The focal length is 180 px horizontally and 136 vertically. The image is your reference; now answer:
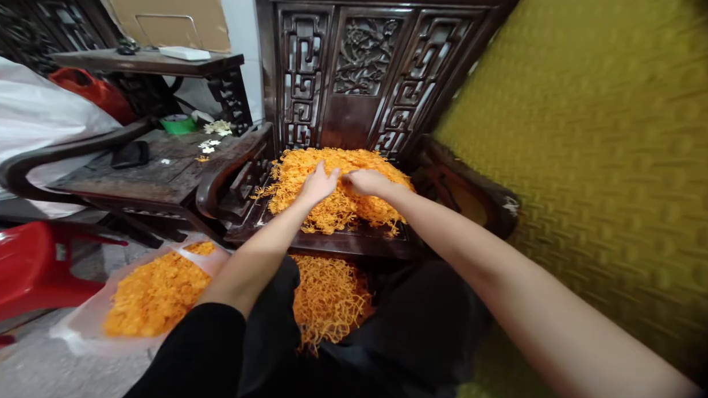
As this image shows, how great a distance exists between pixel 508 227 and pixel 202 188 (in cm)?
59.0

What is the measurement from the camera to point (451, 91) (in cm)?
63.3

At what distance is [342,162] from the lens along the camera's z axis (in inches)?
22.18

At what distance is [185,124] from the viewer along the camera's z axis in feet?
1.66

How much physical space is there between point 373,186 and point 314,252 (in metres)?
0.39

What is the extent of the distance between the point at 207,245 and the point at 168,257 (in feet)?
0.39

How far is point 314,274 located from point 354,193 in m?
0.34

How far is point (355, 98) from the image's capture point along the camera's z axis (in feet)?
1.97

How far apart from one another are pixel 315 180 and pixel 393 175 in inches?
13.10

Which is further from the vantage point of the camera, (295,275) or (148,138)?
(148,138)

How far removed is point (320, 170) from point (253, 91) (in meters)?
0.50

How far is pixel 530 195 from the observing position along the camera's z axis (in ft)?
1.46

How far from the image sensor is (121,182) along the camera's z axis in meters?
0.30

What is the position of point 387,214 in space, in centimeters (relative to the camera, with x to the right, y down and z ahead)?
(8.7, 6.0, 55.5)

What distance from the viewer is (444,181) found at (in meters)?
0.59

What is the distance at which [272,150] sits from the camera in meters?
0.67

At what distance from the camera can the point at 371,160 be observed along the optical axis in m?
0.63

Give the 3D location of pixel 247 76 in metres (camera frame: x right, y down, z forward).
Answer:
(-0.325, -0.506, 0.490)

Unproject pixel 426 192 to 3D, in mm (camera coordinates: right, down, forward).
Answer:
(225, -29, 681)
